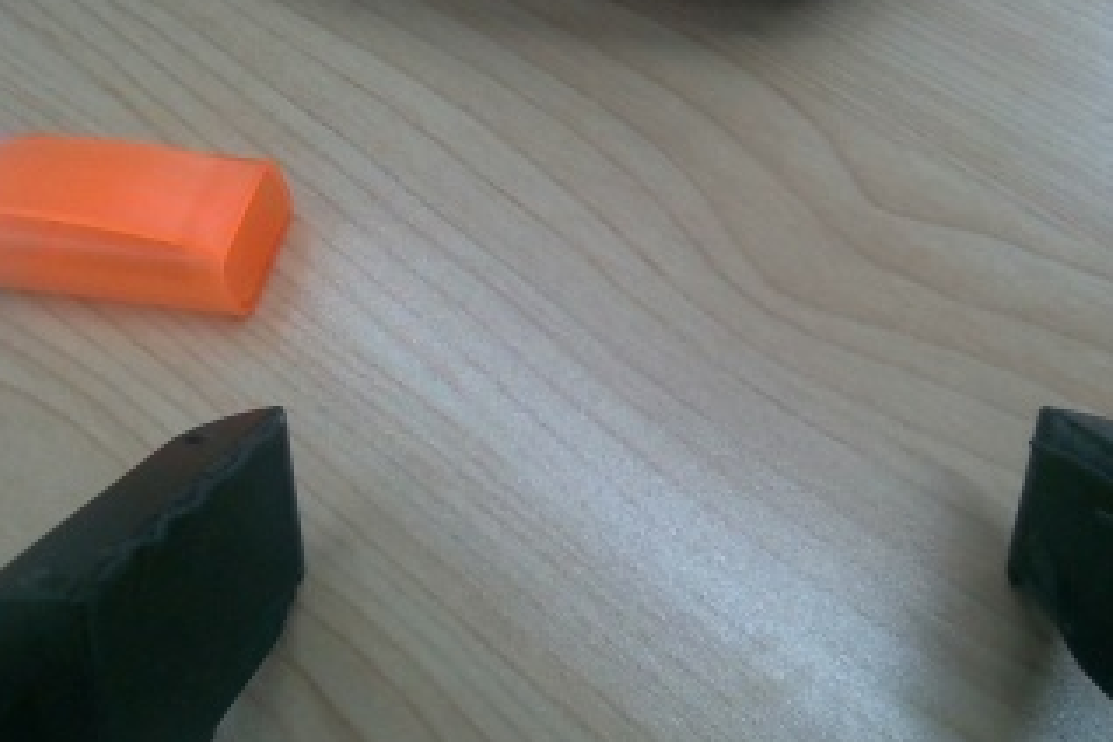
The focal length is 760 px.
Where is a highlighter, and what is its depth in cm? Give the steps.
Pixel: (110, 222)
Edge pixels: (53, 290), (73, 137)
Size in pixels = sqrt((73 - 53)**2 + (290 - 137)**2) = 154 px
True size ~ 2.3 cm
Depth = focal length * true size / size in pixels = 760 * 2.3 / 154 = 11.4 cm
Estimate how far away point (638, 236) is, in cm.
12.2
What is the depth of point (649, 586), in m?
0.10
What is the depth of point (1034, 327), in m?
0.11
